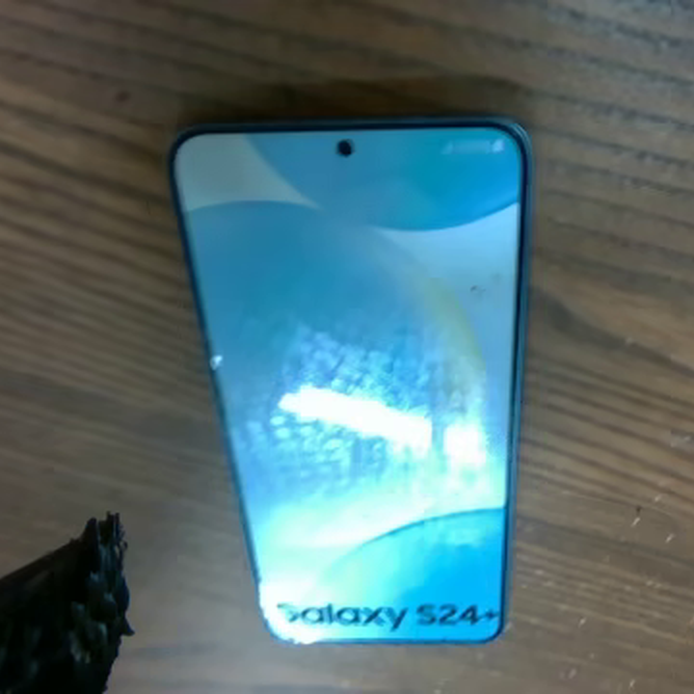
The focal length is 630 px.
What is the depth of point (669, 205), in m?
0.140
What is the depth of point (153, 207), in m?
0.141
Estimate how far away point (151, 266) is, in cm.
14.8
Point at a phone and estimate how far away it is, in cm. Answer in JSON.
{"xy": [353, 220], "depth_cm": 13.3}
